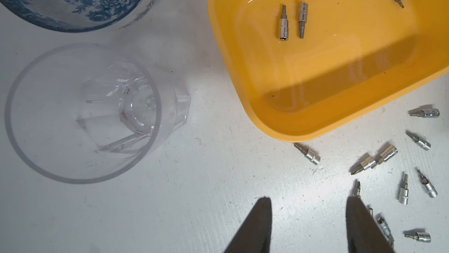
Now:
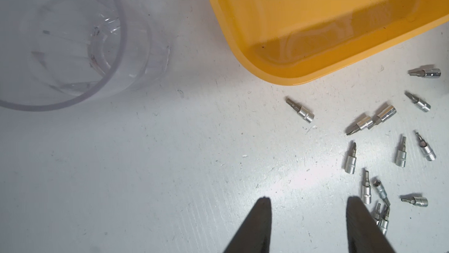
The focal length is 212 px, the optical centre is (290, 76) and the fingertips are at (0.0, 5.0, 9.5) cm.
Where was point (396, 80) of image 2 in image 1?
[397, 121]
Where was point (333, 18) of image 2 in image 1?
[337, 66]
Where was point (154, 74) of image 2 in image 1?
[175, 125]
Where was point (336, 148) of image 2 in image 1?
[341, 187]
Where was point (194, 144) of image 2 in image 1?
[210, 187]
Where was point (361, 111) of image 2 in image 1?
[364, 150]
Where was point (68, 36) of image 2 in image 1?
[105, 100]
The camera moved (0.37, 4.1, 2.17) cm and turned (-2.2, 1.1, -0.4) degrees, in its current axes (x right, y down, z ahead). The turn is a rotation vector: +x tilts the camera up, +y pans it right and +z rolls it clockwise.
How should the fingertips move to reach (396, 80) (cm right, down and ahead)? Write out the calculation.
Same point in image 1: (397, 121)
Lens distortion: small, but non-square pixels can throw off triangulation
Estimated depth ≈ 26.4 cm
Right of the camera = (x - centre x) * depth / focal length = (396 - 290) * 26.4 / 212 = 13.2 cm
Down from the camera = (y - centre y) * depth / focal length = (80 - 76) * 26.4 / 212 = 0.5 cm
Offset = (right, down, depth) - fingertips = (13.2, 0.5, 26.4) - (0.0, 5.0, 9.5) = (13.2, -4.5, 16.9) cm
Between the fingers? no
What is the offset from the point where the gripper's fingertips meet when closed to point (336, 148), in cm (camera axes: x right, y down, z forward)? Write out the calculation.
Same point in image 1: (341, 187)
Lens distortion: small, but non-square pixels can throw off triangulation
Estimated depth ≈ 24.8 cm
Right of the camera ≈ 5.3 cm
Down from the camera ≈ 7.9 cm
Offset = (right, down, depth) - fingertips = (5.3, 7.9, 24.8) - (0.0, 5.0, 9.5) = (5.3, 2.9, 15.3) cm
Between the fingers? no
